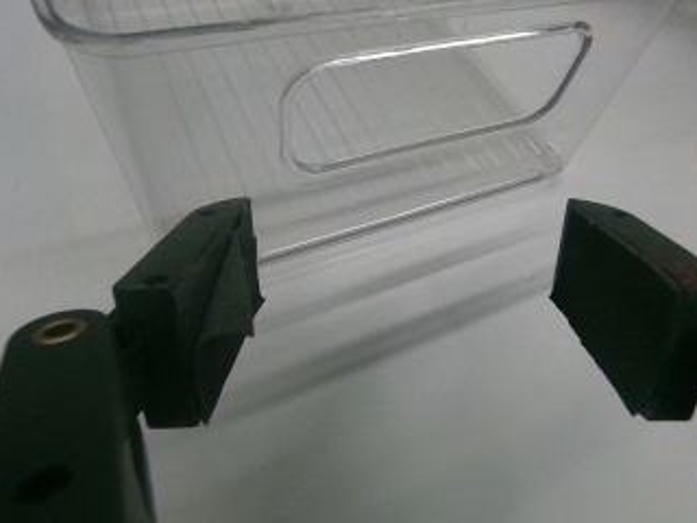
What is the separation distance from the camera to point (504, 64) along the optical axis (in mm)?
225

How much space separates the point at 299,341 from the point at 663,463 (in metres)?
0.113

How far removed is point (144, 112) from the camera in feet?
0.297

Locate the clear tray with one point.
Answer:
[360, 120]

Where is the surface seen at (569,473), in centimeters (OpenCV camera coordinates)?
(6.2, 5.9, 12.7)

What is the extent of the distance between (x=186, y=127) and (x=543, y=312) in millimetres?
121

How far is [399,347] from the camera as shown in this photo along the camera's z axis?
14.2cm

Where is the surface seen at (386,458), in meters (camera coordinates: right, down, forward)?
(0.010, 0.053, 0.125)

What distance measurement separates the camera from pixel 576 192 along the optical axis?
18.3 centimetres

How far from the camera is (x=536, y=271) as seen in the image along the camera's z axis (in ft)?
0.530

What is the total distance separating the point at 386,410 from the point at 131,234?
3.75 inches

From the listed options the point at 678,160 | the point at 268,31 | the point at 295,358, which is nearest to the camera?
the point at 268,31

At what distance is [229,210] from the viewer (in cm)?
10.5

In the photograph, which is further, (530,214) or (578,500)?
(530,214)

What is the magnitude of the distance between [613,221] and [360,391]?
80 millimetres

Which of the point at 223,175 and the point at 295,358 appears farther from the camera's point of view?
the point at 295,358

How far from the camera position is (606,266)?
0.290ft

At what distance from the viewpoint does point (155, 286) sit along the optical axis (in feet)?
0.243
